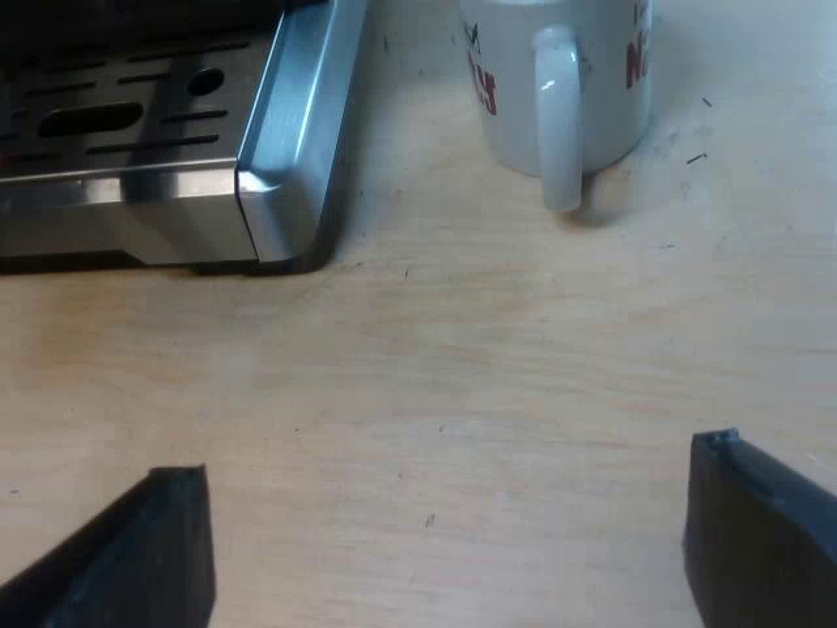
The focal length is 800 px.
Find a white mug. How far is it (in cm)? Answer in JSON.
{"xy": [556, 79], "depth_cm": 29.6}
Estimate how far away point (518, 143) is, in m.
0.36
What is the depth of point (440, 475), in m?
0.30
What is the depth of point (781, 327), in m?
0.31
